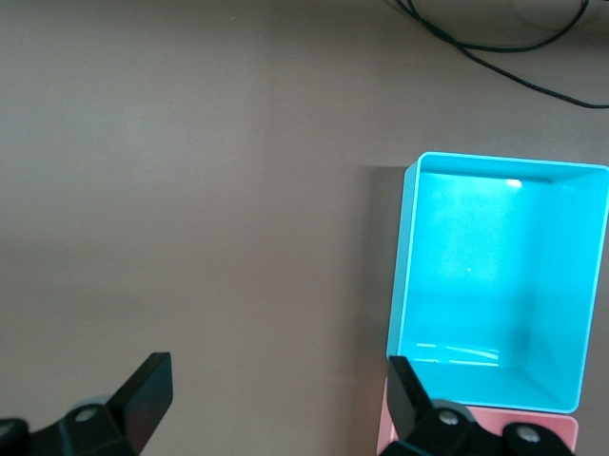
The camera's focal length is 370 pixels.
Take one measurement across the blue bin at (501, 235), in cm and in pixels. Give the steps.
Physical size ≈ 31.9 cm
Edge pixels: (484, 405), (509, 159)
Apparent size = √((509 − 484)² + (405 − 159)²) = 247 px
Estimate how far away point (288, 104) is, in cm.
54.3
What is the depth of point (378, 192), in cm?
55.2
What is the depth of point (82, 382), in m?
0.584
